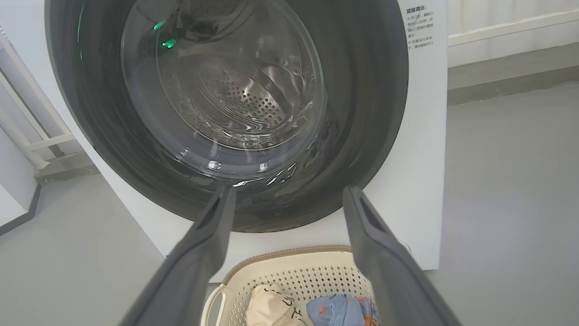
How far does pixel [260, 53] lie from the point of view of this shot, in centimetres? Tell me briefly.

The depth of pixel [260, 53] is 38.1 cm.

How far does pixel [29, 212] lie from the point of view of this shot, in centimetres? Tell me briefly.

The depth of pixel [29, 212] is 128.4 cm.

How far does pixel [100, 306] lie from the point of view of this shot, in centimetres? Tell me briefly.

The depth of pixel [100, 306] is 70.8 cm.

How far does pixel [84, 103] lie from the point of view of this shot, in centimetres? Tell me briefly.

The depth of pixel [84, 103] is 39.5 cm.

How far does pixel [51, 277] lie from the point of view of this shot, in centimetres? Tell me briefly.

The depth of pixel [51, 277] is 86.4 cm.

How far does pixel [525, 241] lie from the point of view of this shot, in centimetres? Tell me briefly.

The depth of pixel [525, 241] is 56.6 cm.

